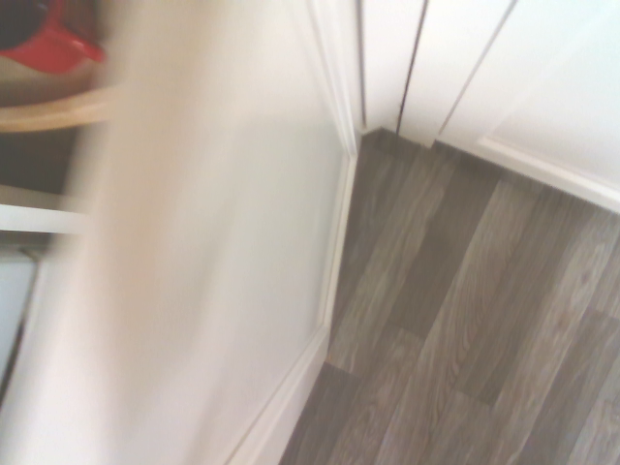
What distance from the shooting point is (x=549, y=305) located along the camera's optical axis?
2.881ft

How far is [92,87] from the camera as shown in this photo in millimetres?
504

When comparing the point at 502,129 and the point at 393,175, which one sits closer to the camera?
the point at 502,129

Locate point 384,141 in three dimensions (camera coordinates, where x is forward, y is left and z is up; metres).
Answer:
(0.907, -0.112, 0.132)

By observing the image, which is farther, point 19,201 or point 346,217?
point 346,217

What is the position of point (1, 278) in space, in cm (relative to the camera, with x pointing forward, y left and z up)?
(58.4, 30.5, -5.1)

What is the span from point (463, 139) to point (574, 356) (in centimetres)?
37.3

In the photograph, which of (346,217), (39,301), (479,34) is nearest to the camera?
(479,34)

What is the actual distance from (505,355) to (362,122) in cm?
40.7

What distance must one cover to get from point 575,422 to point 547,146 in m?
0.439

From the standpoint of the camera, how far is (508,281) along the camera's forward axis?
88.5 cm

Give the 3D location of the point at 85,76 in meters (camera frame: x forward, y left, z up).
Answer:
(0.501, 0.191, 0.128)

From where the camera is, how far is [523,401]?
2.883 feet

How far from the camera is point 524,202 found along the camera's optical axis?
88.5 cm

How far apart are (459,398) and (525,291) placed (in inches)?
7.45

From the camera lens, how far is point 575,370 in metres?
0.872

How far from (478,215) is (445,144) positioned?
0.389ft

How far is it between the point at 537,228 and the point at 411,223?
0.605ft

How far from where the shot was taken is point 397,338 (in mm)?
901

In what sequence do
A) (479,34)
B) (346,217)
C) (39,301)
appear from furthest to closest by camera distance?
(346,217) > (39,301) > (479,34)

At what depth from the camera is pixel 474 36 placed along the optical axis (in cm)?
46.3

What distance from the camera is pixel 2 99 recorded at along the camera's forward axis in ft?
1.711

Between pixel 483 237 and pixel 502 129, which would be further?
pixel 483 237
